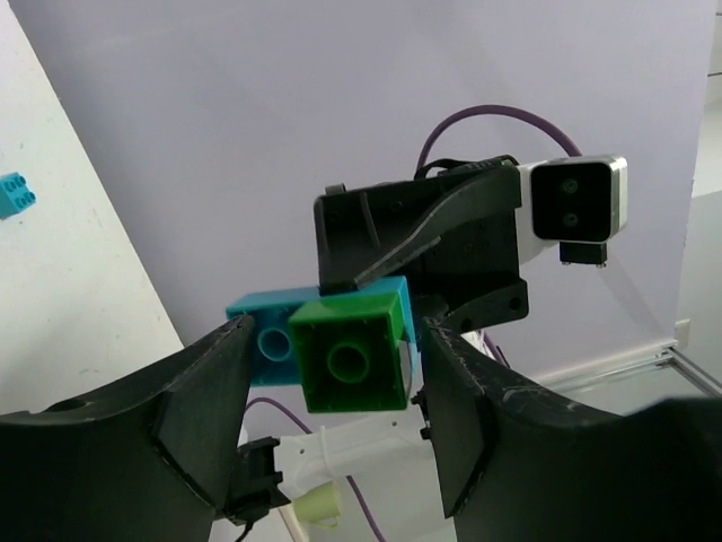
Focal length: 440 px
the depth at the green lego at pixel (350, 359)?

Depth: 133 millimetres.

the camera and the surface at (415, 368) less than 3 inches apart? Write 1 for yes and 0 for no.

0

